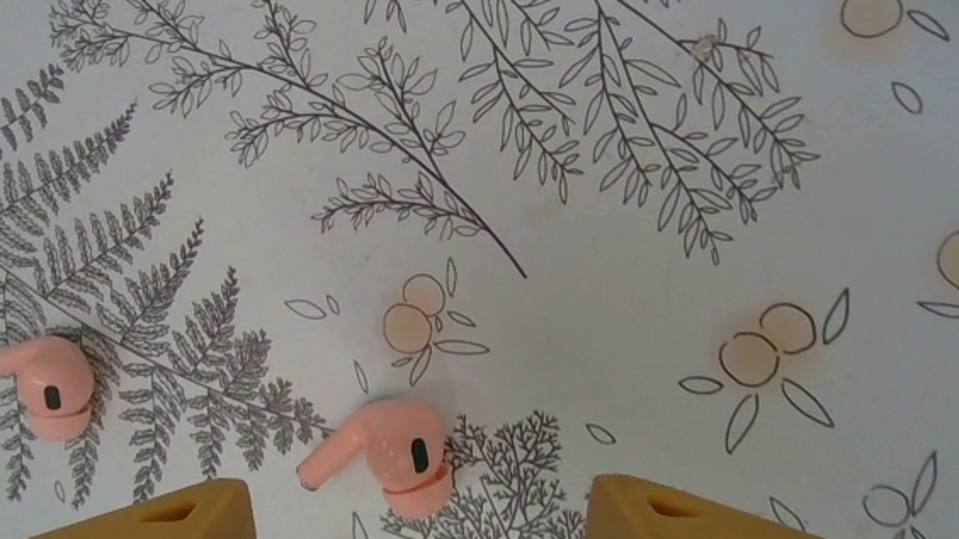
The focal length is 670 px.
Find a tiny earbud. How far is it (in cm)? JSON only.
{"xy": [50, 366], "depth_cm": 14.4}
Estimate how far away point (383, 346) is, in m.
0.134
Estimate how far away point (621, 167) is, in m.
0.118
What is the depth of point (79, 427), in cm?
15.2
